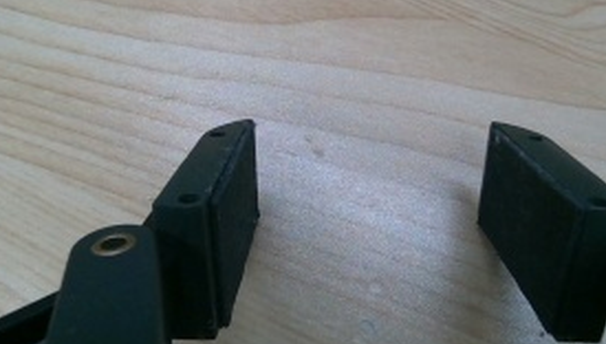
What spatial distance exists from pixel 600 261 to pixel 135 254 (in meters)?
0.064

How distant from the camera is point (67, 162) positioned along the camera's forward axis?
11.8 centimetres

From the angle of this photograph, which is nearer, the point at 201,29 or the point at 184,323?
the point at 184,323

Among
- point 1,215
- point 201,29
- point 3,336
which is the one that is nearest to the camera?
point 3,336

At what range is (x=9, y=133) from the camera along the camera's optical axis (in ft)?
0.403

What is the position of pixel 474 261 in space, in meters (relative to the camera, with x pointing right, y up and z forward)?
(0.037, -0.019, 0.102)

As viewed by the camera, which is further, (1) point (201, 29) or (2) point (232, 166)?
(1) point (201, 29)

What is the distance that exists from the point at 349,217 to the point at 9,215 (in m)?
0.077

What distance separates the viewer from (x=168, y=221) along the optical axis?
68mm

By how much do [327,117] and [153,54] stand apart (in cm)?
5.2

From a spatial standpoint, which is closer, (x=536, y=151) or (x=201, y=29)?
(x=536, y=151)

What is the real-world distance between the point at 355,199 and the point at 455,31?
0.059 meters

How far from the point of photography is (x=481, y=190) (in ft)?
0.349

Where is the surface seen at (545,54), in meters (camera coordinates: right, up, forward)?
(0.067, 0.032, 0.126)

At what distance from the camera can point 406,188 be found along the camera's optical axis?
0.111 metres

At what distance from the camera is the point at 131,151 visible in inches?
4.68

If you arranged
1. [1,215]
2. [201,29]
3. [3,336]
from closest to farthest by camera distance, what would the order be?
[3,336] → [1,215] → [201,29]

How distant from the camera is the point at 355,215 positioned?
4.27 inches

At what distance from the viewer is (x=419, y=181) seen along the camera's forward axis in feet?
0.365

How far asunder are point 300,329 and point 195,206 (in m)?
0.044

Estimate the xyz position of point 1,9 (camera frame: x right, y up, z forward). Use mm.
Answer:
(-88, 47, 142)

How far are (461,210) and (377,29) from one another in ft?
0.186

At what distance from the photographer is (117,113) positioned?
0.124m
